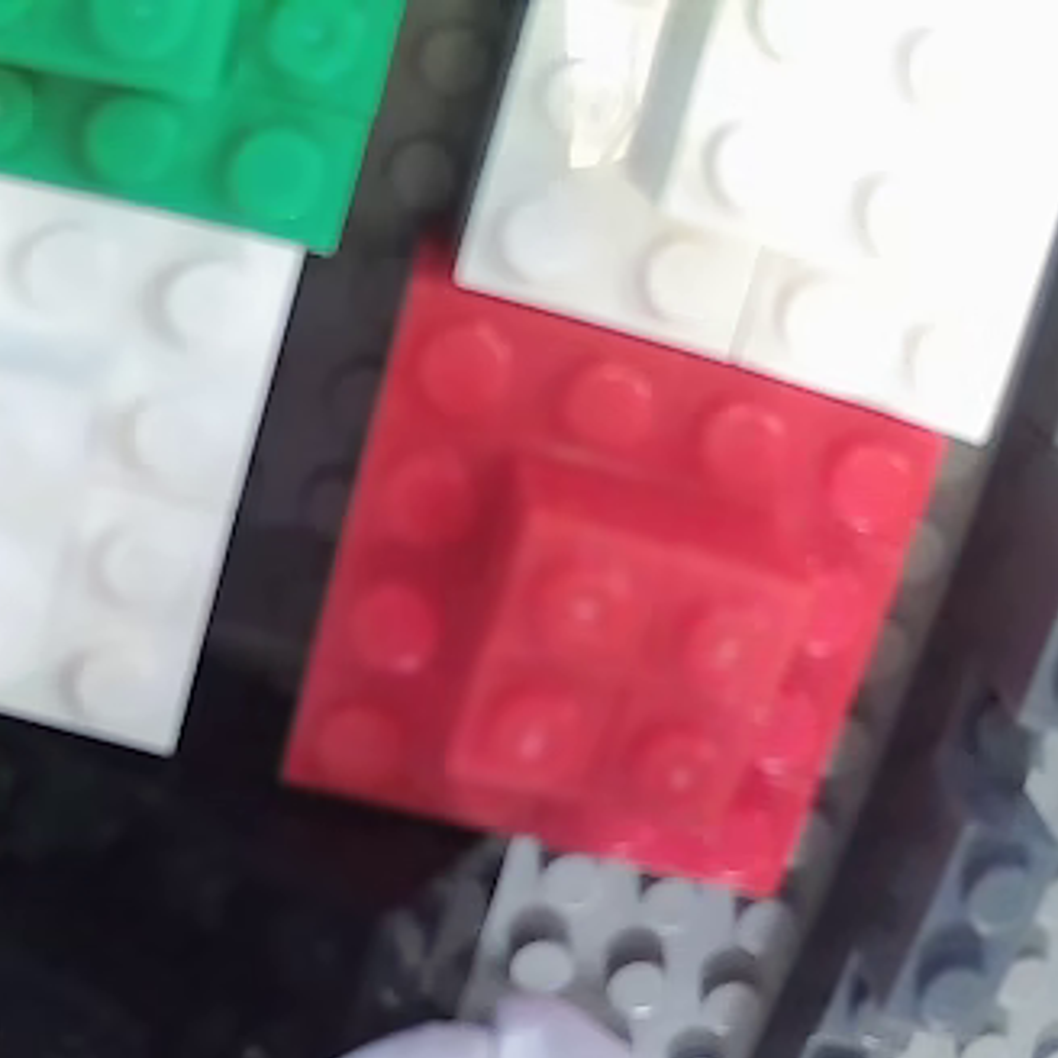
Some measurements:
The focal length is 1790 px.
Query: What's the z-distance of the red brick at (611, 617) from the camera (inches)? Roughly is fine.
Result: 4
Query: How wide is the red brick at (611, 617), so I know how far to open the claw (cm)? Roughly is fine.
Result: 3
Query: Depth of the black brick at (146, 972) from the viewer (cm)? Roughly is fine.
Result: 11
